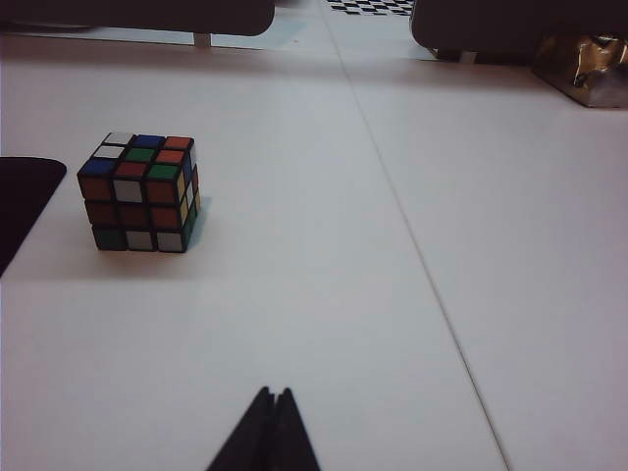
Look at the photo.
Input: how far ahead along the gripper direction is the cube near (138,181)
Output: 177 mm.
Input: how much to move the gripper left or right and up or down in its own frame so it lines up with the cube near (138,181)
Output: 102 mm to the left, 30 mm down.
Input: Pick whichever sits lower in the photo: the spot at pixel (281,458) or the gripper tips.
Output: The spot at pixel (281,458).
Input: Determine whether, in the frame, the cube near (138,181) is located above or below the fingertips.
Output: Above.
